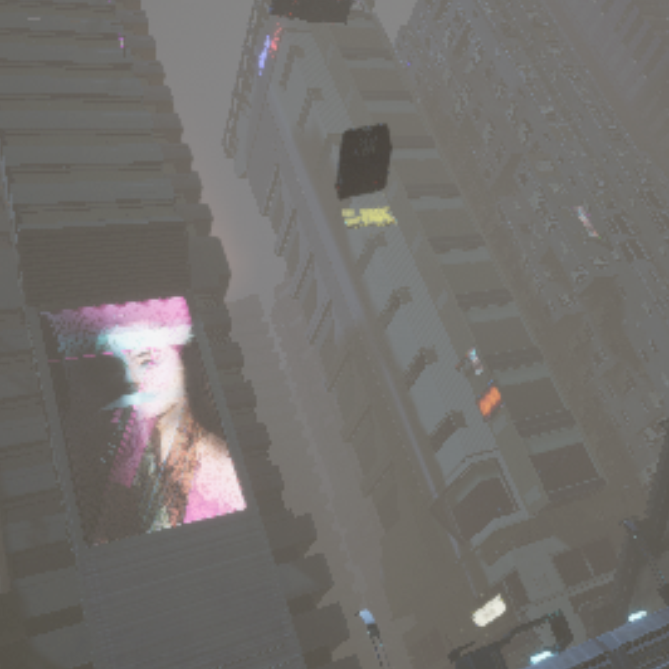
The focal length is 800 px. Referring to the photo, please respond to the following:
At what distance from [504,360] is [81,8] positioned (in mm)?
39990

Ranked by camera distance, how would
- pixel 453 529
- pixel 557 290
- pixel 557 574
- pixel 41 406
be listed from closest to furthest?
pixel 41 406 < pixel 557 574 < pixel 453 529 < pixel 557 290

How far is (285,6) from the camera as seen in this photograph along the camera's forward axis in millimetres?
44192

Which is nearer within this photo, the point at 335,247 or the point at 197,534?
the point at 197,534

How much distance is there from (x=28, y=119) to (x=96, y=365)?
19602 mm

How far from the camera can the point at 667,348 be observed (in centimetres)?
6653

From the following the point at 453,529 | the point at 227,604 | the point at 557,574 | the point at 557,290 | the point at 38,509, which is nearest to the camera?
the point at 227,604

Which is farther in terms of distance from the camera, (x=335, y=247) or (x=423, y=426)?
(x=335, y=247)

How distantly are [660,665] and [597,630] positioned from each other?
12.5m

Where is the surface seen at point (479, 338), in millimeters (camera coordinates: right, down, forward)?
(12013, 318, 64179)

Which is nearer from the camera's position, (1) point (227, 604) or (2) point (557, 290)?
(1) point (227, 604)

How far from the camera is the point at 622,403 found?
2930 inches

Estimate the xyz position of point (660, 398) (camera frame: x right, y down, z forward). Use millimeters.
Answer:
(30828, 6059, 72050)

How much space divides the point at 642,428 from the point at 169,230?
45.5 meters

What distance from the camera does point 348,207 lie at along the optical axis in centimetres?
7510

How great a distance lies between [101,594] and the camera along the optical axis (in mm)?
41277

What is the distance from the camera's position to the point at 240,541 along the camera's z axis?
44287 millimetres

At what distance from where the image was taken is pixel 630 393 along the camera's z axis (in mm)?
73666

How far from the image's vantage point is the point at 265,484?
1957 inches

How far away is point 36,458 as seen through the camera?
47.8 meters

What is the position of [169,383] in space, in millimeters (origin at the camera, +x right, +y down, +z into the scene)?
(-13070, 4070, 69412)

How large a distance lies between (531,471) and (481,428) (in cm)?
592

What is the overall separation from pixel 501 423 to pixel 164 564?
28.7 m
